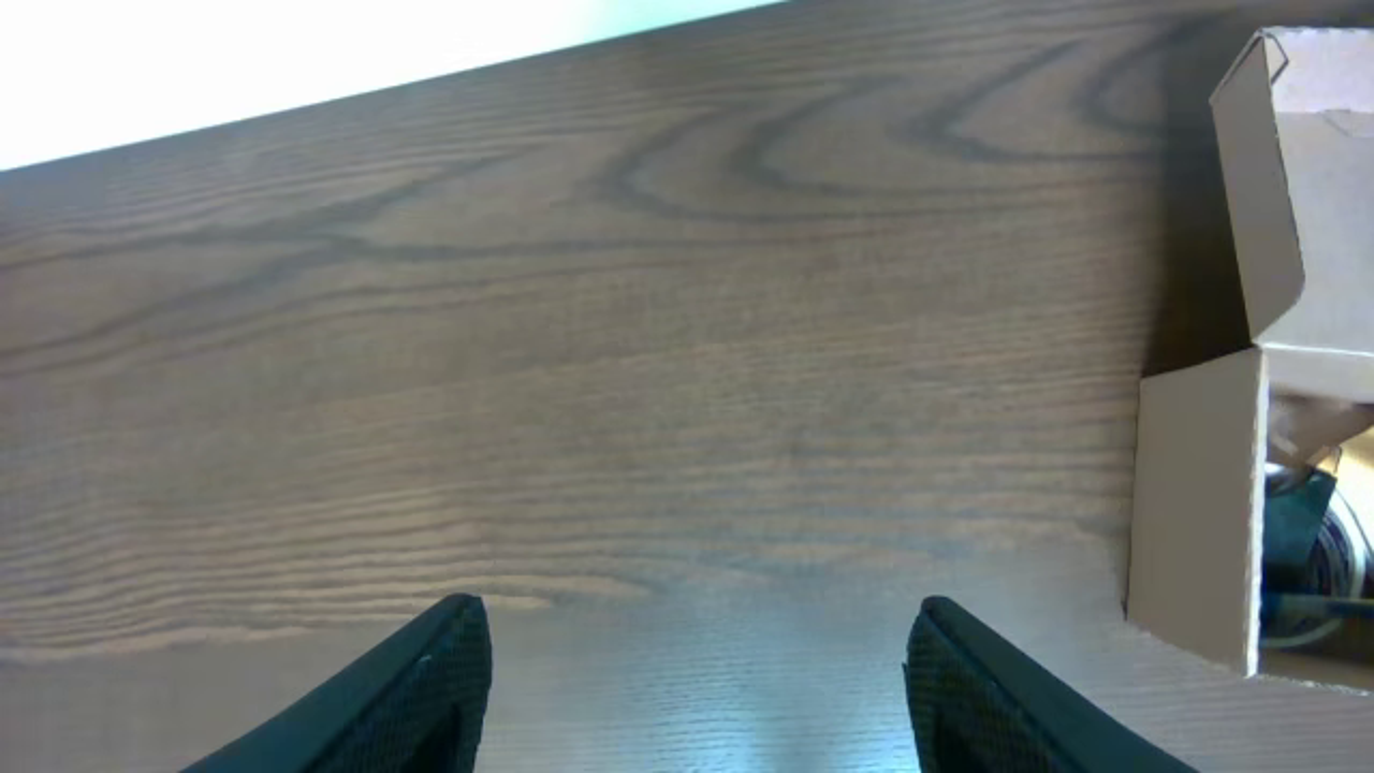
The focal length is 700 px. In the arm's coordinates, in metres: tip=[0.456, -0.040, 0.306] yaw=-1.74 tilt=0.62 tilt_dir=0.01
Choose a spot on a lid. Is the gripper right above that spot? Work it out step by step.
Lid: pixel (1295, 93)
Spot straight below the gripper: (757, 529)
Error right in the image ≈ 0.260 m
Error up in the image ≈ 0.213 m
Image right, in the arm's axes = (cos(yaw), sin(yaw)) = (cos(-1.74), sin(-1.74)) = (-0.168, -0.986)
Image up, in the arm's axes = (-sin(yaw), cos(yaw)) = (0.986, -0.168)
Move = error right × image right + error up × image up = 0.260 × (-0.168, -0.986) + 0.213 × (0.986, -0.168) = (0.166, -0.292) m
Goal = tip + move = (0.456, -0.040) + (0.166, -0.292) = (0.622, -0.332) m
Length of the move = √(0.166² + (-0.292)²) = 0.336 m
Lined up (within 0.02 m)? 0.336 ≥ 0.02, so no
